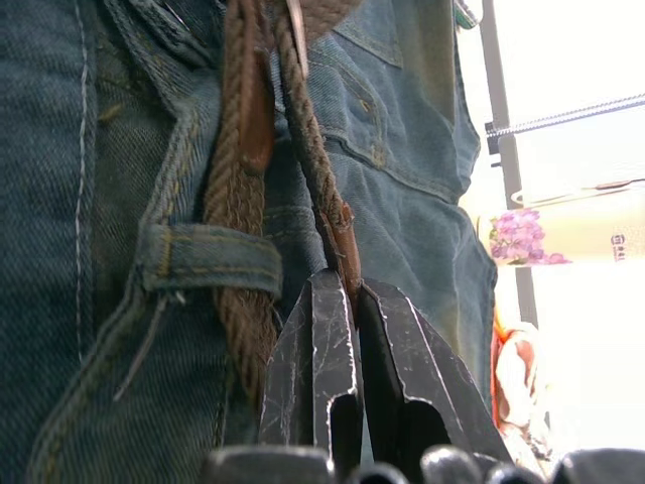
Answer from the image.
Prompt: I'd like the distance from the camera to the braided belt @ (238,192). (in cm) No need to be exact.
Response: I'd estimate 10cm.

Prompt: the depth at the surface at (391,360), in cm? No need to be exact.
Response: It's 7cm away.

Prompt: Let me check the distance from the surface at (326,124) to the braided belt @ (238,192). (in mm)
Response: Looks like 91mm.

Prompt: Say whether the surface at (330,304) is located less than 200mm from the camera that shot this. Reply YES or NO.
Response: YES

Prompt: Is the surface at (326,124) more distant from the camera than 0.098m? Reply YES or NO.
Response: YES

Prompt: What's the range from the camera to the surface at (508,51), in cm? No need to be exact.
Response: It's about 68cm away.

